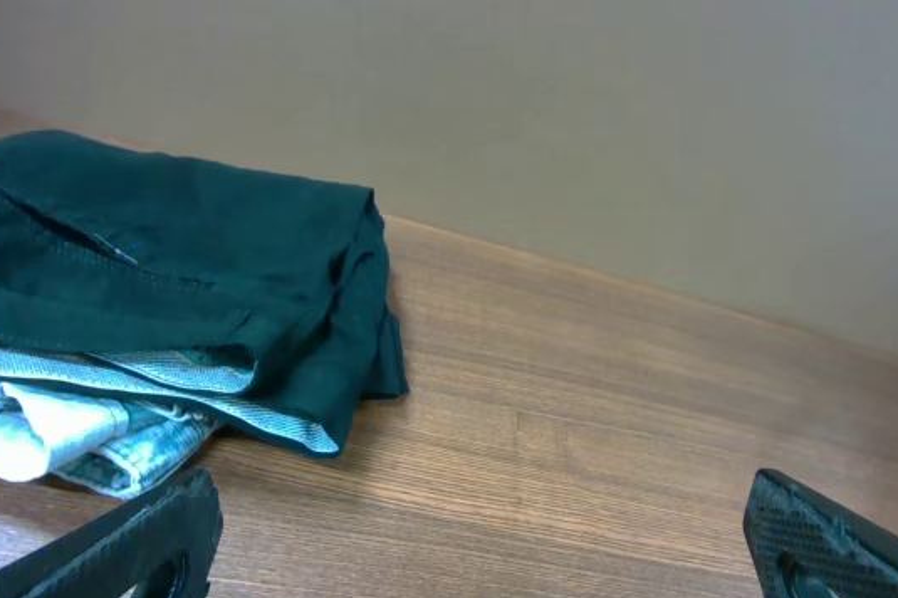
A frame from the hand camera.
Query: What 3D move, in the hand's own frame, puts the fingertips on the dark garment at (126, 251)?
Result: 20.4 centimeters to the left, then 3.6 centimeters down, then 21.6 centimeters forward
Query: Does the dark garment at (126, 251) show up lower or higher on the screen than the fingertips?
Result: higher
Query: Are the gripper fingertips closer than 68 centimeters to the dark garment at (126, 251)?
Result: yes
